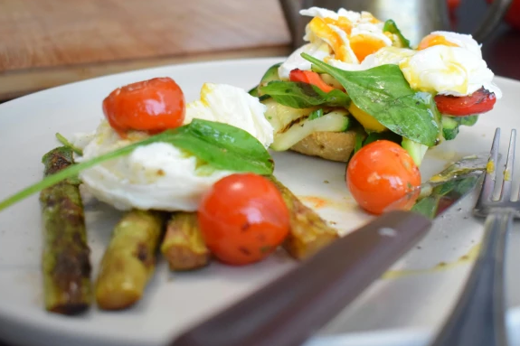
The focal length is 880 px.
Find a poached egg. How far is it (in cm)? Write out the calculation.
Position in the image: (381, 49)
Edges: (305, 36), (493, 74)
Apparent size = √((493 - 305)² + (74 - 36)²) = 192 px
Actual size ≈ 10.1 cm
Depth = focal length · actual size / apparent size = 880 · 10.1 / 192 = 46.3 cm
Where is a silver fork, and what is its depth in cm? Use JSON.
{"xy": [485, 281], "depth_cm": 31.4}
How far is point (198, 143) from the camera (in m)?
0.391
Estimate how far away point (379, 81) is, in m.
0.448
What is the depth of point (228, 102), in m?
0.422
